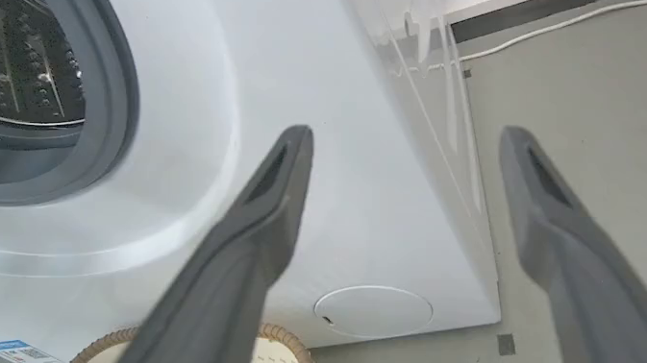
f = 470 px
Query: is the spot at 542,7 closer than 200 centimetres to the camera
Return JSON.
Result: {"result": true}
